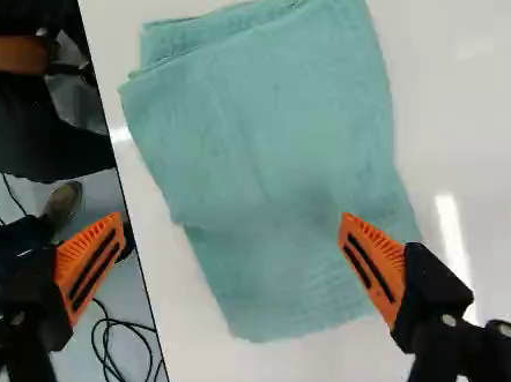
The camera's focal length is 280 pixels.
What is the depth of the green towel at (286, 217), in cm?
20.5
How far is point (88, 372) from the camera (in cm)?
116.3
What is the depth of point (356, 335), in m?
0.20
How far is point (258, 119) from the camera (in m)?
0.20
